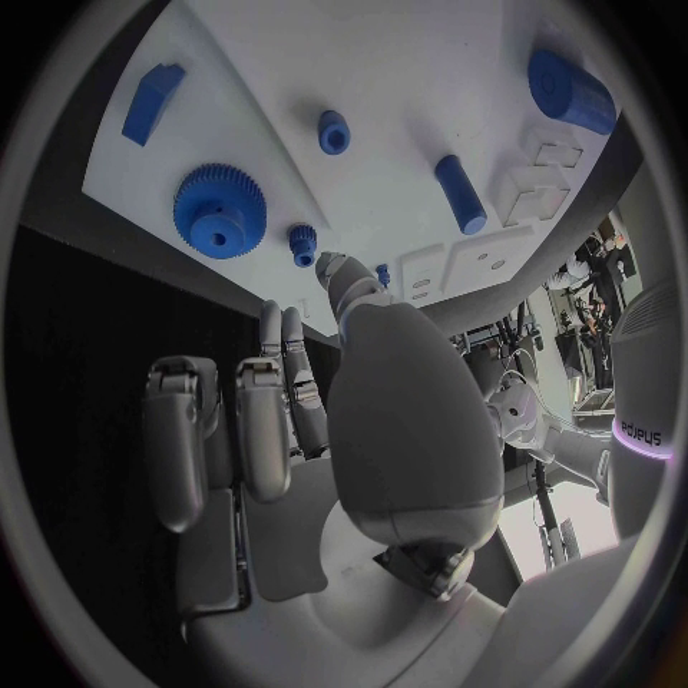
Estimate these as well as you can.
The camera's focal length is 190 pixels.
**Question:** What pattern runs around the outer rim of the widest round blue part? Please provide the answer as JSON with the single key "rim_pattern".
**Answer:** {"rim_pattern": "evenly spaced teeth"}

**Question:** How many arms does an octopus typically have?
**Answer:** Eight arms

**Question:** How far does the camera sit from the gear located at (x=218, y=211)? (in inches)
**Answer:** Maybe 3.5 inches.

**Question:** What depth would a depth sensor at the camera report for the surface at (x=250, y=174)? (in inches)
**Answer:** I'd estimate 3.5 inches.

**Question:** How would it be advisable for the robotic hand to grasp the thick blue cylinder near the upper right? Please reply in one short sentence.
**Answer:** It should close its fingers firmly around the curved sides of the cylinder.

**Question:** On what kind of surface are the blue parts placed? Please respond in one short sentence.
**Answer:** The blue parts are on a smooth white surface.

